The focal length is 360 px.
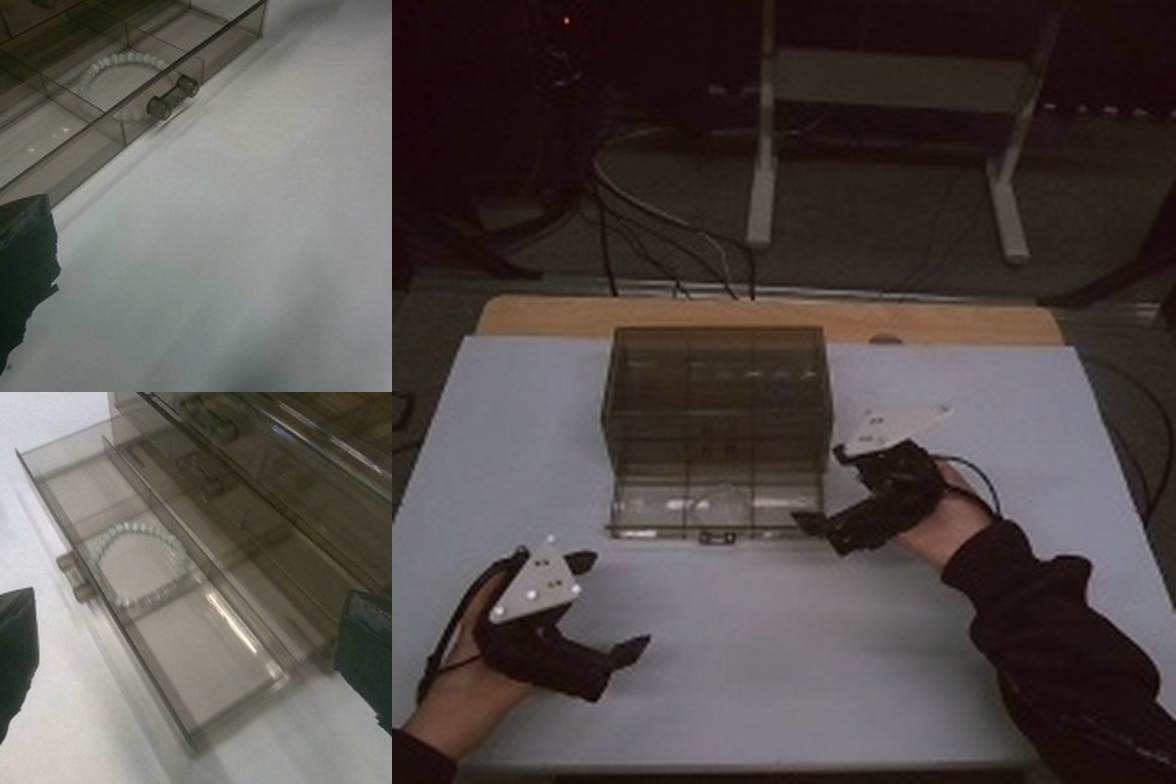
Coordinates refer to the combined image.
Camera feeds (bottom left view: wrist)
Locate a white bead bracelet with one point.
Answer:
[140, 567]

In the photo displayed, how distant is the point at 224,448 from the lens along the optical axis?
0.588ft

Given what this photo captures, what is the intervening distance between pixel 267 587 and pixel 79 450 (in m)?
0.178

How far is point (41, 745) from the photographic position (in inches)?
6.52

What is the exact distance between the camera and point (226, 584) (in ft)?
0.734

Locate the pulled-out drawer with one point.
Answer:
[163,638]

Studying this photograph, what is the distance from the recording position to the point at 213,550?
237 mm

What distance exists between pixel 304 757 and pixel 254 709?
3.0 cm

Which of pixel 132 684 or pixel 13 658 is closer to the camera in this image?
pixel 13 658

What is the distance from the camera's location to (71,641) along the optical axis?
0.196 meters

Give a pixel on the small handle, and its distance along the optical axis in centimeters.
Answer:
[71,575], 20.3 centimeters

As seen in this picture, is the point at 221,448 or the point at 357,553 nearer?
the point at 357,553

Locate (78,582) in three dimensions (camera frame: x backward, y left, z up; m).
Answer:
(-0.199, 0.068, 0.003)

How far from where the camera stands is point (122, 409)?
25.2cm

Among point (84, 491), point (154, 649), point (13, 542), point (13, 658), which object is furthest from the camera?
point (84, 491)

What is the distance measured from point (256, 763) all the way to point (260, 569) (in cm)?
11.1

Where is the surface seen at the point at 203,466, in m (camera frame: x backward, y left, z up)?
(-0.200, -0.004, 0.067)

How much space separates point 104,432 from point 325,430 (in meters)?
0.184

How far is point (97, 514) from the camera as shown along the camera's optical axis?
0.250 meters

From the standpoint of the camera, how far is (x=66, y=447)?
0.851ft
